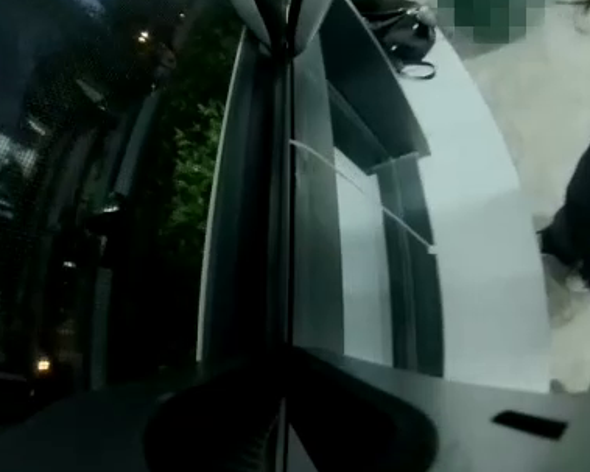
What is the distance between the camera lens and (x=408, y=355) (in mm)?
648

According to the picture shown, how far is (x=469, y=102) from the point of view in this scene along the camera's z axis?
662 millimetres

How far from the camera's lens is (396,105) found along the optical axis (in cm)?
54.9

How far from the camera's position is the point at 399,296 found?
698 millimetres

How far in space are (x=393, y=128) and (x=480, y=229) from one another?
15.81 inches

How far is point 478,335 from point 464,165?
0.523m

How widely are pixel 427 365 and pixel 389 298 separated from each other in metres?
0.236

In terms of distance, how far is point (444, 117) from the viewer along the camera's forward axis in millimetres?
709

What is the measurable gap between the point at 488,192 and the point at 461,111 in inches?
12.07

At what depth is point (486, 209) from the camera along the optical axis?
610mm

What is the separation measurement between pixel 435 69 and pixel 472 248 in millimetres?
697

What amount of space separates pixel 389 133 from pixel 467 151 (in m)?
0.286

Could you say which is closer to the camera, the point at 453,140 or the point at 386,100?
the point at 386,100

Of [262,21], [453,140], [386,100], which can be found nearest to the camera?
[262,21]

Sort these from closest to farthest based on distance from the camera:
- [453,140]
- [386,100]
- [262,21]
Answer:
[262,21] < [386,100] < [453,140]

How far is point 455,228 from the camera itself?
0.660 metres

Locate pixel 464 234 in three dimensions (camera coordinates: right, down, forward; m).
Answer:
(0.521, -0.002, 0.643)

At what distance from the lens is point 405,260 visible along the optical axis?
28.18 inches

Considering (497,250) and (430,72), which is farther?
(430,72)

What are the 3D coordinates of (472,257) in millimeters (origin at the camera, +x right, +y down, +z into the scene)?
(533, 68, 621)

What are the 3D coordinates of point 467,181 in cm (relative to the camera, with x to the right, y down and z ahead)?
(55.2, -16.9, 65.2)

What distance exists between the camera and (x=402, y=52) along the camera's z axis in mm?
736
